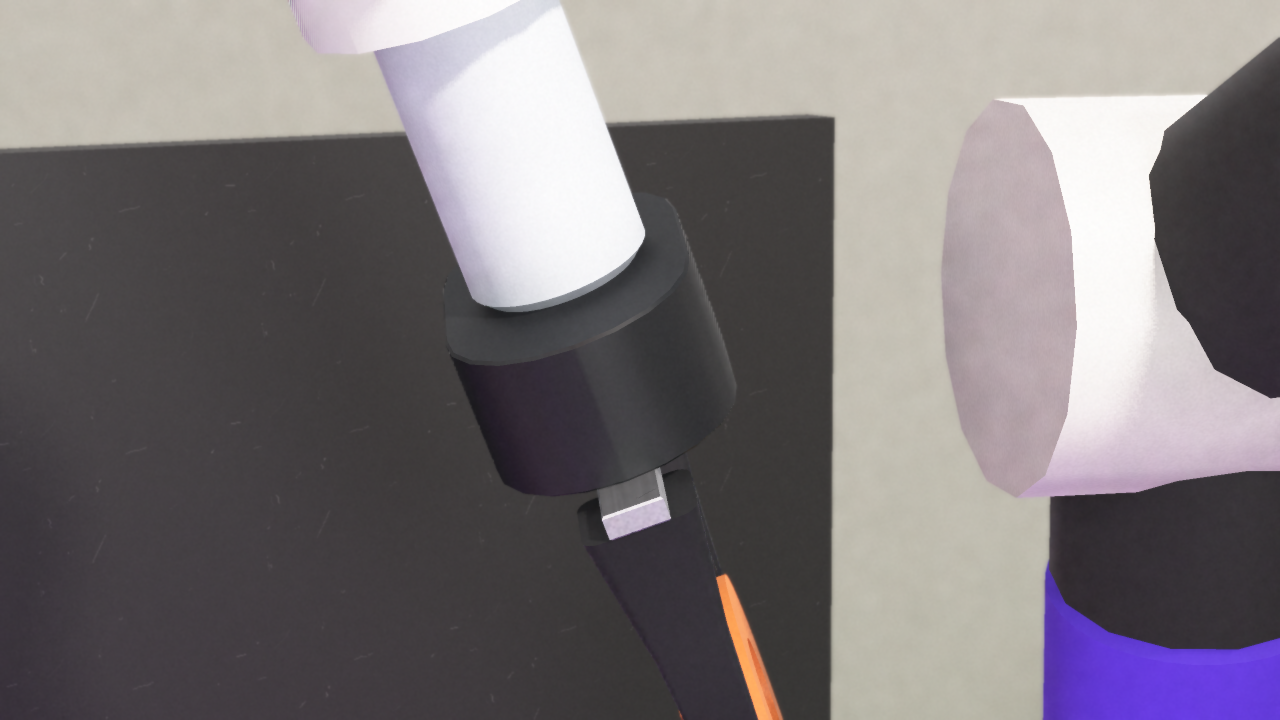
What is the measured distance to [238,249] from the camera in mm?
1067

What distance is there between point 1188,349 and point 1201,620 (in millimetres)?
74

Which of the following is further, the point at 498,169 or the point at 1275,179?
the point at 498,169

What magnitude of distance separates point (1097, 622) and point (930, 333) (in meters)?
2.978

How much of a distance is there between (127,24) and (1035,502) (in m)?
1.259

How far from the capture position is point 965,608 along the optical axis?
369.0 centimetres

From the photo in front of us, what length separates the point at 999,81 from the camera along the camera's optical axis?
3.606 meters

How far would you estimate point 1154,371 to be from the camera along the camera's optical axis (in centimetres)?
59.5

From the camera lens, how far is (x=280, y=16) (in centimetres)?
328.6

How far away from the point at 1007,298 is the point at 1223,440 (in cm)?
5.3

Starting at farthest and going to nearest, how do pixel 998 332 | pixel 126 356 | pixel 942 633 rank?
pixel 942 633 → pixel 126 356 → pixel 998 332

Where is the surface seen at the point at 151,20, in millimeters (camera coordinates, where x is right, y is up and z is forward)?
(-525, 365, 3236)

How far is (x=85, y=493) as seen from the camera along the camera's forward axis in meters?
1.051

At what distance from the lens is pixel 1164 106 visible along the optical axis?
617 millimetres

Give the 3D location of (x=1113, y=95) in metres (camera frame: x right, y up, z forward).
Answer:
(0.576, 0.322, 3.663)

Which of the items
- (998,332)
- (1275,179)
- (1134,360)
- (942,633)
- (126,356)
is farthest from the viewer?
(942,633)

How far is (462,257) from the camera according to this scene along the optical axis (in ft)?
2.181

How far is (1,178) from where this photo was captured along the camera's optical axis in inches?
40.23

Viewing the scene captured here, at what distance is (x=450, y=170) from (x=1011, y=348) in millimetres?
127

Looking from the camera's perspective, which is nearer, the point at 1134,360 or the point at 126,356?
the point at 1134,360

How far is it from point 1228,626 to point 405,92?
0.686 ft

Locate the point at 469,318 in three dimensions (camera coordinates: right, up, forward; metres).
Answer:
(-0.038, 0.009, 0.672)
